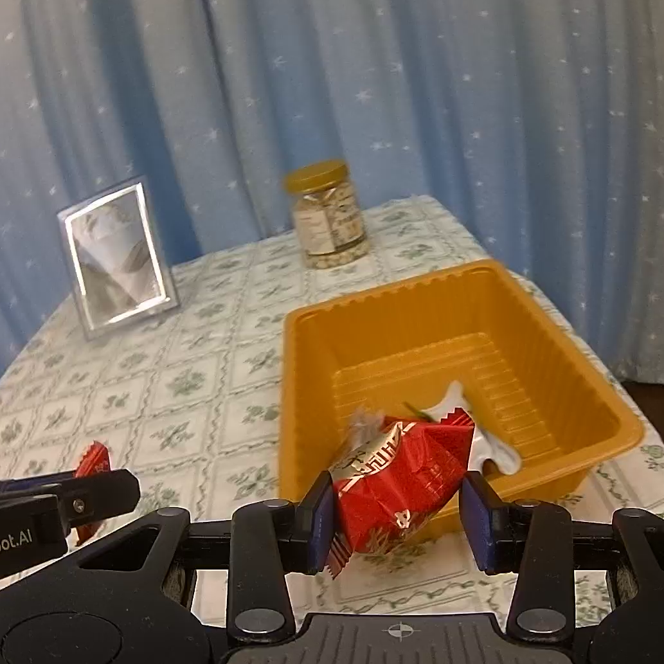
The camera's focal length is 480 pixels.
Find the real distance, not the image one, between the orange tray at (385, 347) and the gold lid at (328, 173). 295 mm.
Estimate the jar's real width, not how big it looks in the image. 91 mm.
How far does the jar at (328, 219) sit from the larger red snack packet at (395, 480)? 562 mm.
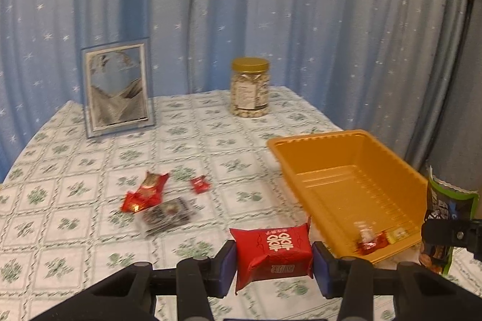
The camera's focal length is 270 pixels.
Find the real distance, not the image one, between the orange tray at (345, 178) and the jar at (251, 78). 329 mm.
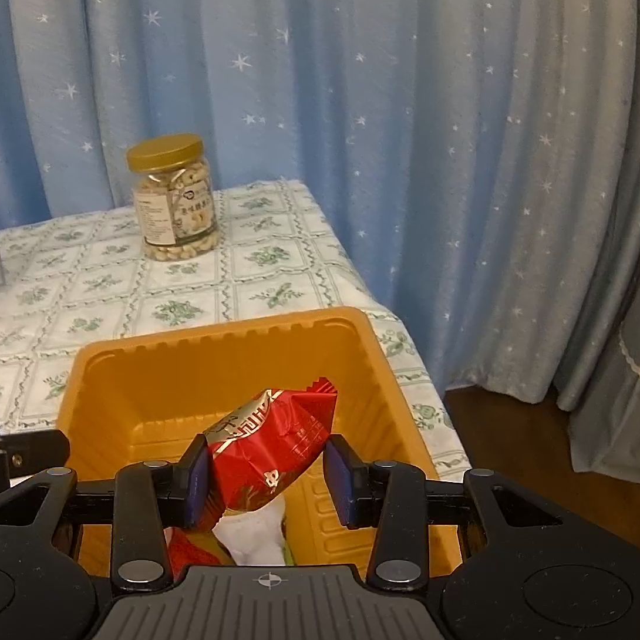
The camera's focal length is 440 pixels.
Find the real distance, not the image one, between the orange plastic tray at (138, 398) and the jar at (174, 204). 255 mm.
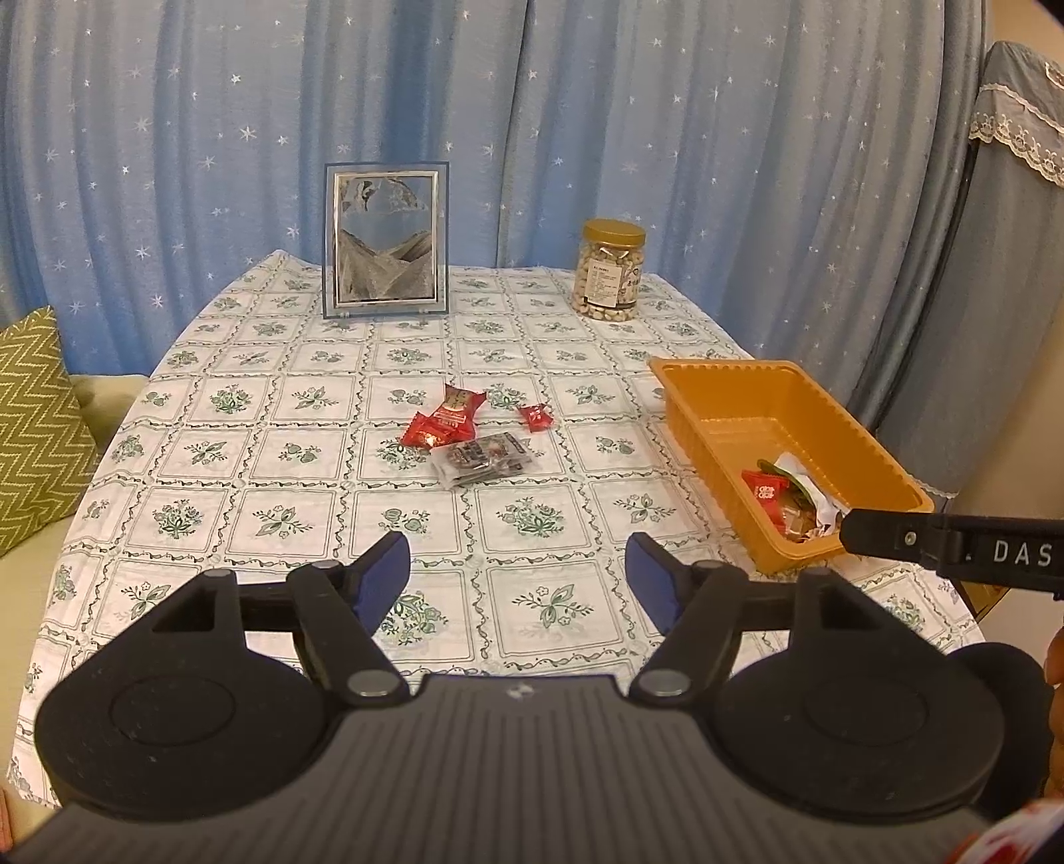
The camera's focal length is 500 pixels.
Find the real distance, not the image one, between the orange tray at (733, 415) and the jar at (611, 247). 301 mm.
